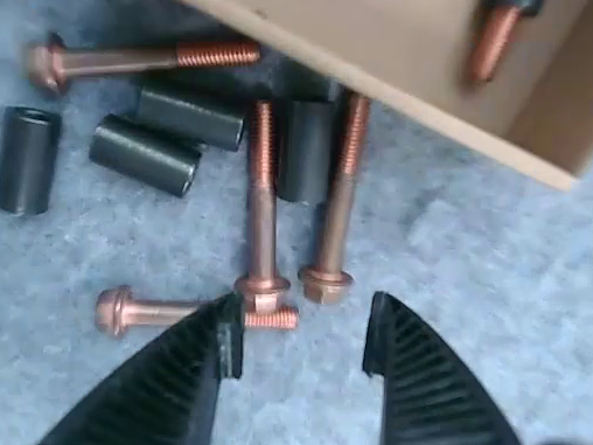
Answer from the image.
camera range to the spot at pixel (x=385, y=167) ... 0.191 m.
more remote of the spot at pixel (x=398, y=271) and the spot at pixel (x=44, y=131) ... The spot at pixel (x=398, y=271).
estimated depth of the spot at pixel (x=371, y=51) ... 0.178 m.
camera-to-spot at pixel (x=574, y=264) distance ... 0.203 m.
